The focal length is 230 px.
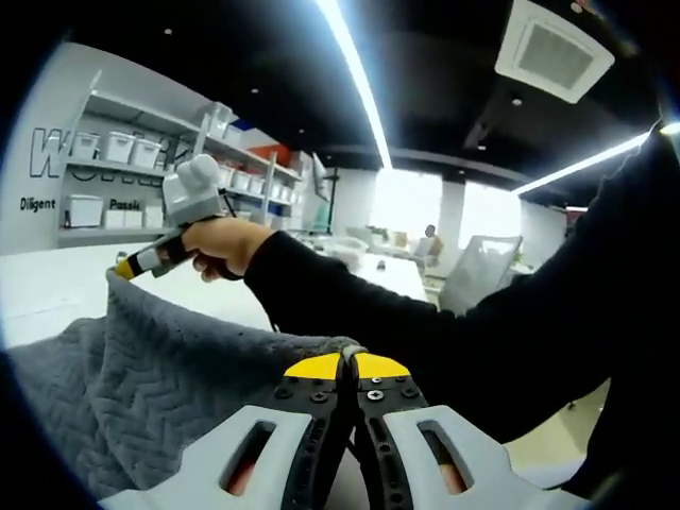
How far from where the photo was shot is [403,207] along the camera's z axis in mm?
5375

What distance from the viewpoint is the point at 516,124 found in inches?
88.34

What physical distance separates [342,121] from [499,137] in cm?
284.9

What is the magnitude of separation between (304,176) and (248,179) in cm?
205.7

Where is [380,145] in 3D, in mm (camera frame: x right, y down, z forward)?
(725, -2162, 4049)

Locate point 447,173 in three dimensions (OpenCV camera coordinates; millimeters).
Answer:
(2627, -2049, 5035)

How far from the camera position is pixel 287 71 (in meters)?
2.094

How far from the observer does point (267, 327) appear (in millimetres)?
359

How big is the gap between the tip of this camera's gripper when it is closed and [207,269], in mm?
221

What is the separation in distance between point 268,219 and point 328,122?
2.059 m

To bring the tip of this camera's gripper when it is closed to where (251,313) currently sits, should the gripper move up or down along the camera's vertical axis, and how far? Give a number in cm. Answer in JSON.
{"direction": "down", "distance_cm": 6.4}

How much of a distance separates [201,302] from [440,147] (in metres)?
4.880

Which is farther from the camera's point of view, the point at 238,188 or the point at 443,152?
the point at 443,152

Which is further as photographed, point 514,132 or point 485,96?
point 514,132

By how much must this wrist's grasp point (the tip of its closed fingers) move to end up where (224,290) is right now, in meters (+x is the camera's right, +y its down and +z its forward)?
(-0.285, 0.036, 0.360)

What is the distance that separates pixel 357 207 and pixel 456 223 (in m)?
2.520

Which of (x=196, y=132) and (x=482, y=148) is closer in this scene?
(x=196, y=132)

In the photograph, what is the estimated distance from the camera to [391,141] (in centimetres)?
423.3

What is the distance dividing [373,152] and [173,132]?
403.3cm

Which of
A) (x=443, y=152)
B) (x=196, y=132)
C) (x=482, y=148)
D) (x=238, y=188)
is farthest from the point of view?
(x=443, y=152)

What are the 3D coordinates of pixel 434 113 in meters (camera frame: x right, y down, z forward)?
(1.405, -2.211, 2.821)

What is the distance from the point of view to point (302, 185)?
16.334 feet

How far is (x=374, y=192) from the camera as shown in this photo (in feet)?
18.175

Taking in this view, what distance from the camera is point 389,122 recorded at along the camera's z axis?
3.458 meters

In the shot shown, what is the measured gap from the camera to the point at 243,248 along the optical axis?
22.6cm

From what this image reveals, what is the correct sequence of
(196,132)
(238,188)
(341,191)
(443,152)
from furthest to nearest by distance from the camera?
(341,191) > (443,152) > (238,188) > (196,132)

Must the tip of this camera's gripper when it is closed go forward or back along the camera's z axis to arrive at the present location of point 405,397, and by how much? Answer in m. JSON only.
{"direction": "back", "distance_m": 0.058}
